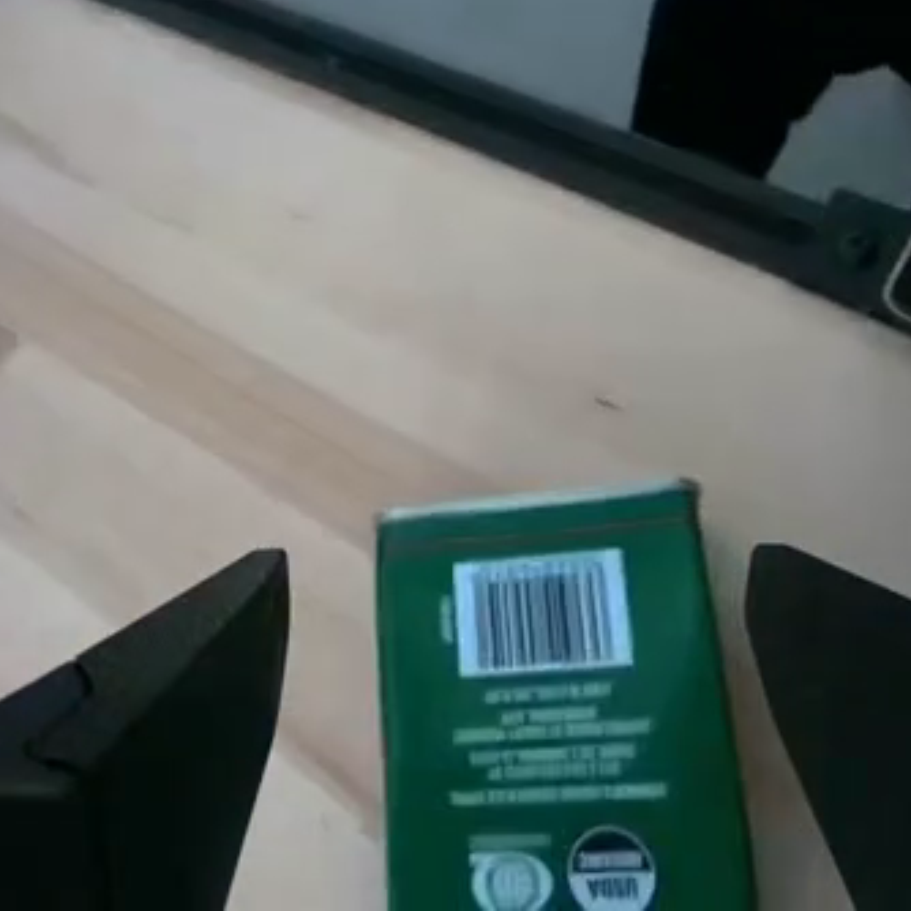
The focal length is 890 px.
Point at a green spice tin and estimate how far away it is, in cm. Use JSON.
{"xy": [563, 694], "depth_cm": 14.2}
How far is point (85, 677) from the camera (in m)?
0.072
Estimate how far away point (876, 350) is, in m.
0.180
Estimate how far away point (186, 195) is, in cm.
23.5
